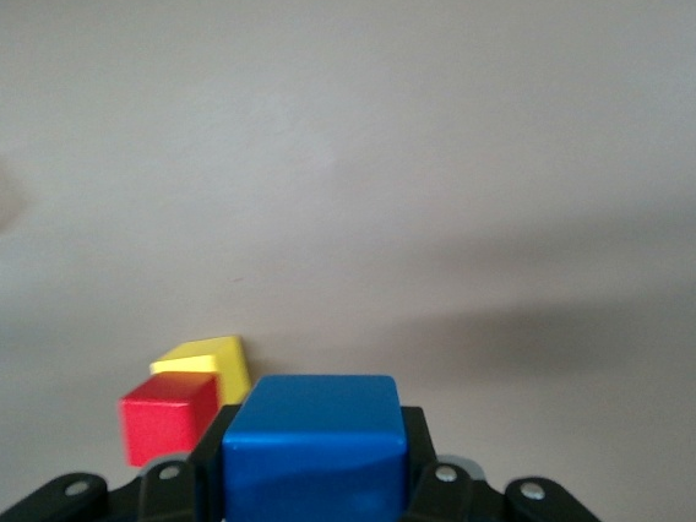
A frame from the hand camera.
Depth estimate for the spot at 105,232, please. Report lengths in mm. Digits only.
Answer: 395
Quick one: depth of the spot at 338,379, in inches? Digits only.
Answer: 6.5
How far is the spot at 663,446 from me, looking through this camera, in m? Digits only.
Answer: 0.354
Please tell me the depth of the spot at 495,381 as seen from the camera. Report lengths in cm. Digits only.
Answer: 36.5
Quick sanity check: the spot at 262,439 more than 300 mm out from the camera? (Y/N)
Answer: N
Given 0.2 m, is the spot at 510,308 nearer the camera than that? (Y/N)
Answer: N
